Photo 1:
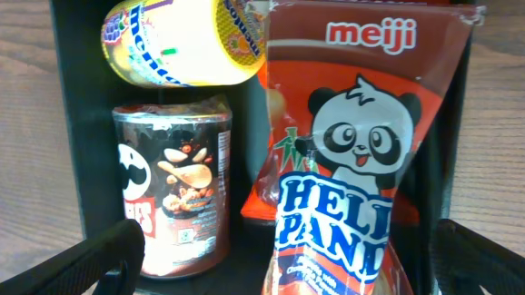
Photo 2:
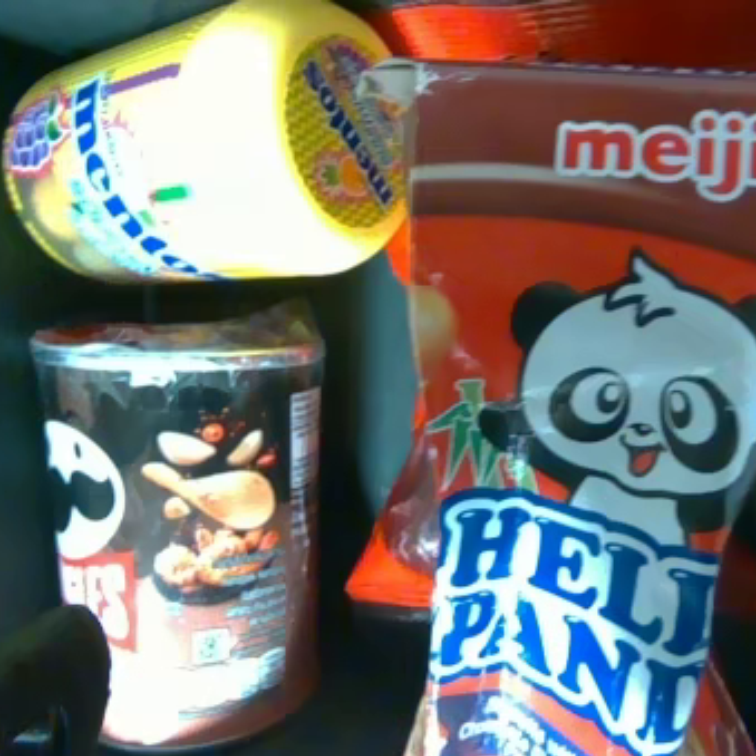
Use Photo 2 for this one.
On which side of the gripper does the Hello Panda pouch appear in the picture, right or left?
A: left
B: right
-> B
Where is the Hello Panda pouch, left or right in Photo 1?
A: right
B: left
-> A
